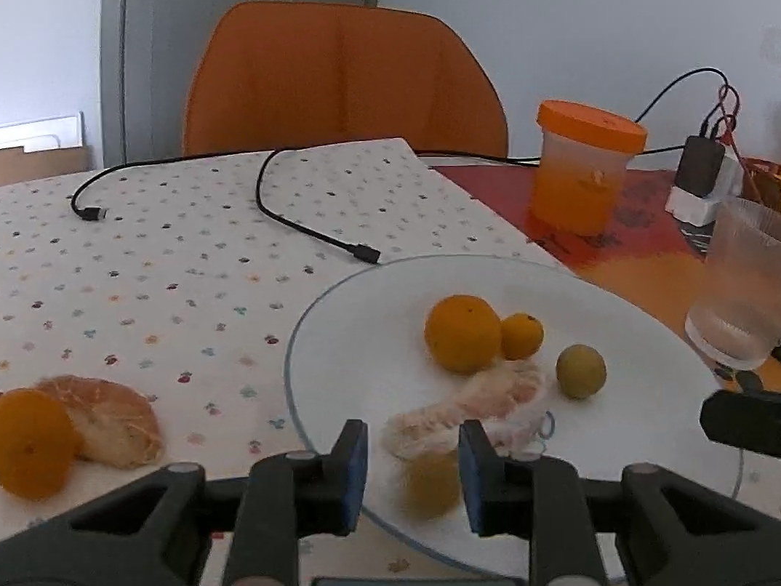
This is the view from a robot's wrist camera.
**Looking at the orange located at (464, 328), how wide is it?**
Looks like 3.9 centimeters.

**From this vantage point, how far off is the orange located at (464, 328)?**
It's about 26.8 centimeters away.

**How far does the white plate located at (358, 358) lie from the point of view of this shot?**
Maybe 25.6 centimeters.

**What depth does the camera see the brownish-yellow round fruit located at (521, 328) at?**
It's 28.8 centimeters away.

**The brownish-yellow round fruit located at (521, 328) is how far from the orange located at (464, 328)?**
Around 3.8 centimeters.

